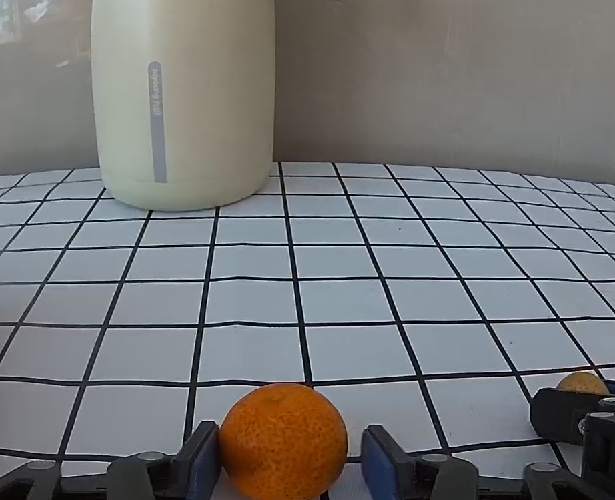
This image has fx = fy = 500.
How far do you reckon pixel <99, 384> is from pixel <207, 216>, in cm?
16.6 cm.
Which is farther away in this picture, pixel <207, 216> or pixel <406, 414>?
Pixel <207, 216>.
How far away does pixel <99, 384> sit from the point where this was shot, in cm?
18.9 cm.
